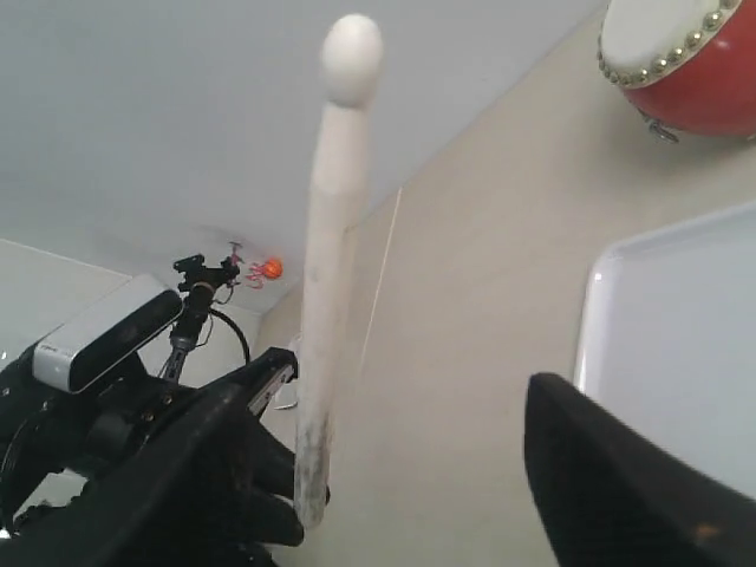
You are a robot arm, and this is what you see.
**Which direction and how far sideways to align the fingertips with the drum at <691, 77> in inches?**
Roughly 7.1 in to the right for the drum at <691, 77>.

**What vertical jog, in the gripper's frame, puts the fingertips in line with the drum at <691, 77> in inches?**
Roughly 2.2 in up.

**Determine the axial distance between the fingertips and the drum at <691, 77>. [inches]**
It's 9.8 in.

